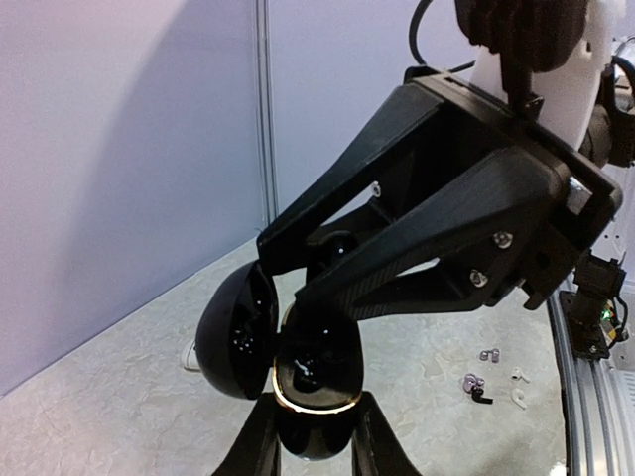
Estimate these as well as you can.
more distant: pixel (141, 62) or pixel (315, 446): Pixel (141, 62).
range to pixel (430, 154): 11.3 cm.
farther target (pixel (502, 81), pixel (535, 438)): Pixel (535, 438).
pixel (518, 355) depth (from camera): 42.0 cm.
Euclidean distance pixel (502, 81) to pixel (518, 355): 46.9 cm.
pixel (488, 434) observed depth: 30.6 cm.
